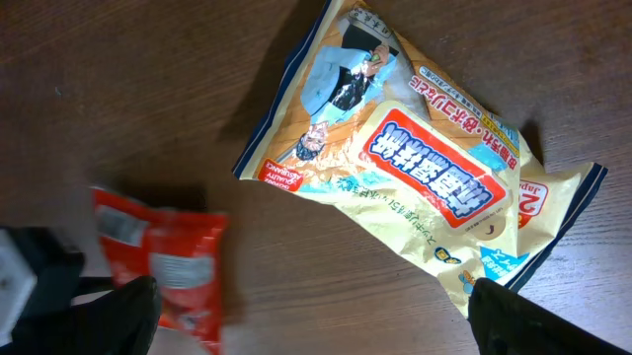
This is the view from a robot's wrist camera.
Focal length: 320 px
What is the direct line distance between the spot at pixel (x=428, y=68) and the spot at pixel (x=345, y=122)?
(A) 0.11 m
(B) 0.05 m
B
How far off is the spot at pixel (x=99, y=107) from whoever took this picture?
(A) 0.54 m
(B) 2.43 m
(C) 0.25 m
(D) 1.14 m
C
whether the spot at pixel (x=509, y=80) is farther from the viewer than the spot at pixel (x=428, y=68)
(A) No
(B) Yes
B
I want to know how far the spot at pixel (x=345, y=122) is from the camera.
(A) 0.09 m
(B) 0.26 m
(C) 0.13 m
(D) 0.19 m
D
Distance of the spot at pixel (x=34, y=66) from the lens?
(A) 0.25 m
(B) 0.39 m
A
